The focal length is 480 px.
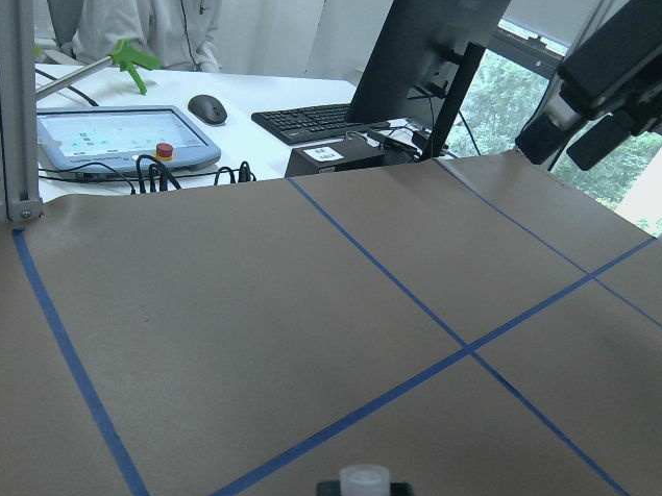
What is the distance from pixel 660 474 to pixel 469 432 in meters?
0.230

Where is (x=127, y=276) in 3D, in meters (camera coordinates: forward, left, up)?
(0.515, 0.216, -0.031)

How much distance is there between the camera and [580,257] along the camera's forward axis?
0.903 metres

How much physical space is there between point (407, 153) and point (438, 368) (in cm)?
78.2

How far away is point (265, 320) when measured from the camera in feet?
1.729

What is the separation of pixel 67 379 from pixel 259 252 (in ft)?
0.891

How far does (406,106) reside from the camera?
1124 mm

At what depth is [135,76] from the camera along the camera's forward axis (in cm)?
111.7

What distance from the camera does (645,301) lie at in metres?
0.842

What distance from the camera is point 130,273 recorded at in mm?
520

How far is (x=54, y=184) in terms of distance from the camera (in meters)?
0.767

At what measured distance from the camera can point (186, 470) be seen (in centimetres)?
37.2

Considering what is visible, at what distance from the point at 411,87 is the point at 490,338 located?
66.1 centimetres

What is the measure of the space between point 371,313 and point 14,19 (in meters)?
0.461

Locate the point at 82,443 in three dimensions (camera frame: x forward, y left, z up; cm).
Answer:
(36.5, 18.8, -14.8)

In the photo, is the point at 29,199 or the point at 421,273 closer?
the point at 29,199

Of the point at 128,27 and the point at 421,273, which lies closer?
the point at 421,273

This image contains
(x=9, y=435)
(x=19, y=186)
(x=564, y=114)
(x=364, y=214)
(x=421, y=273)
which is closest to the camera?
(x=564, y=114)

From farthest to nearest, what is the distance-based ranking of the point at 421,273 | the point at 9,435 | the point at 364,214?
1. the point at 364,214
2. the point at 421,273
3. the point at 9,435

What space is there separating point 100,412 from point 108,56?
0.914 m

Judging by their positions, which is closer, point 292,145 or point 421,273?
point 421,273

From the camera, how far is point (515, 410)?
1.750 ft

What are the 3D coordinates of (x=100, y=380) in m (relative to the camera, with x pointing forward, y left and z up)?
(0.410, 0.196, -0.113)
